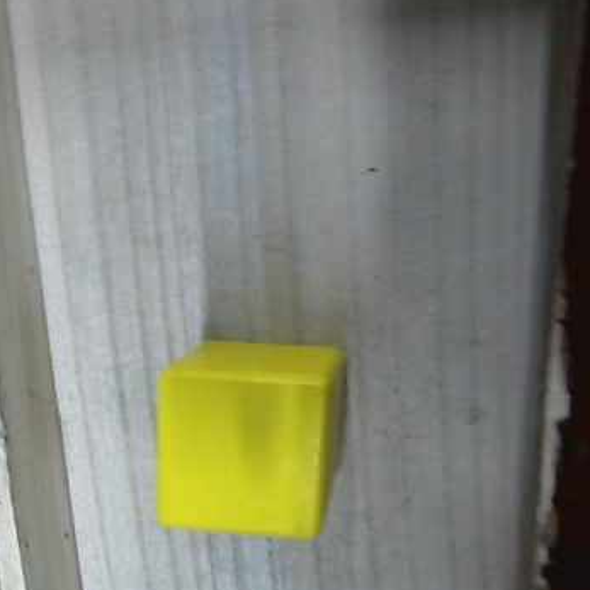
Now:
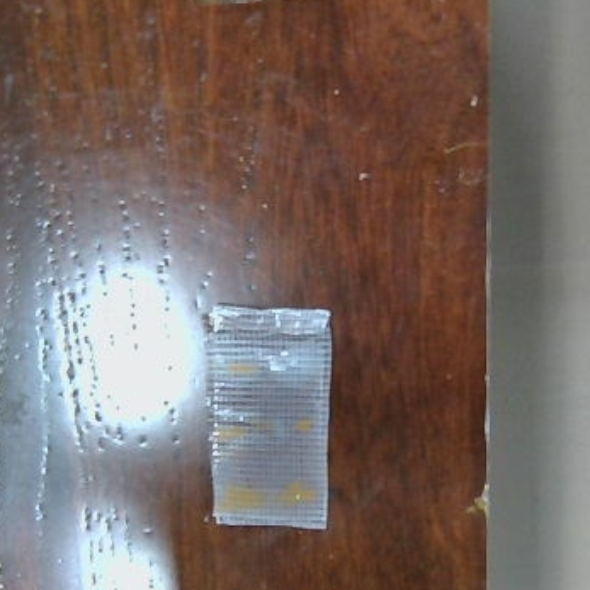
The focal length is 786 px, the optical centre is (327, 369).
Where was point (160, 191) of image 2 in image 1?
out of view
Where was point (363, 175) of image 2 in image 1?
out of view
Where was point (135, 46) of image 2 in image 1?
out of view
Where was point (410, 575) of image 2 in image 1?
out of view
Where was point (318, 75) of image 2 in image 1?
out of view
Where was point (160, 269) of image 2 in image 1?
out of view
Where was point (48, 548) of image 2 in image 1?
out of view
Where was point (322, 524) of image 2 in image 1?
out of view
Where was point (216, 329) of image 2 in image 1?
out of view
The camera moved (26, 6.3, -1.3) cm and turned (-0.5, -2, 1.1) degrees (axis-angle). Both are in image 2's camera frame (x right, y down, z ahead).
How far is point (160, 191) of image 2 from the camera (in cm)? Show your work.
Same point in image 1: out of view, so can't triangulate
Depth by eye ≈ 18.3 cm
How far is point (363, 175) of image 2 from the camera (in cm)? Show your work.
Same point in image 1: out of view, so can't triangulate
Depth by eye ≈ 18.1 cm
